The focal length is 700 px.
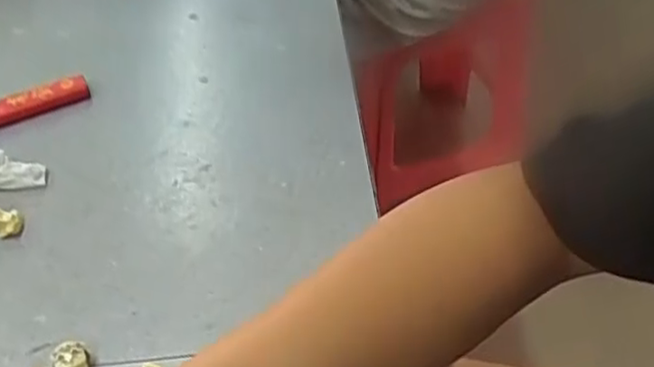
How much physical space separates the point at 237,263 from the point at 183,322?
4.0 centimetres

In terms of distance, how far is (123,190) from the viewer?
391mm

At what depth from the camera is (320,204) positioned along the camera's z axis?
381 mm

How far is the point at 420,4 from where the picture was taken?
826mm

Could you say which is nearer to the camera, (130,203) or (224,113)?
(130,203)

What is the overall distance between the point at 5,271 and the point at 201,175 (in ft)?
0.376

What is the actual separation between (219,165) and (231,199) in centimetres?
2.9

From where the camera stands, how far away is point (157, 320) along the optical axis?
1.093ft

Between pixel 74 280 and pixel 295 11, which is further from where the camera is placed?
pixel 295 11

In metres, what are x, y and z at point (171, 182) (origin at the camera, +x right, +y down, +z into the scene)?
(-0.088, -0.001, 0.394)

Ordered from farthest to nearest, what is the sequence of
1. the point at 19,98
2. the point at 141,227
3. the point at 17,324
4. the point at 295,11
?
the point at 295,11
the point at 19,98
the point at 141,227
the point at 17,324

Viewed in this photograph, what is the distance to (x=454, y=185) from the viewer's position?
12.72 inches

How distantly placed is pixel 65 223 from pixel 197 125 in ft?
0.321

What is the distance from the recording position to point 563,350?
0.422m

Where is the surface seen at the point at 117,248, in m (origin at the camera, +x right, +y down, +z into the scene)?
(-0.111, 0.034, 0.365)

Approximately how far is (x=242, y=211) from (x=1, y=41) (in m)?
0.267

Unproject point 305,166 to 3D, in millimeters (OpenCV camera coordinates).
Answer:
(-13, -10, 401)

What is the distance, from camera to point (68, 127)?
1.381ft

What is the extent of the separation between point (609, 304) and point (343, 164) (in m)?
0.177

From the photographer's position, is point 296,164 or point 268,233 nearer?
point 268,233

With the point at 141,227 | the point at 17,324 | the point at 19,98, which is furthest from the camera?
the point at 19,98

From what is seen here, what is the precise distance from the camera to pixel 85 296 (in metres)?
0.346

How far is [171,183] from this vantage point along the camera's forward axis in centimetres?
39.2
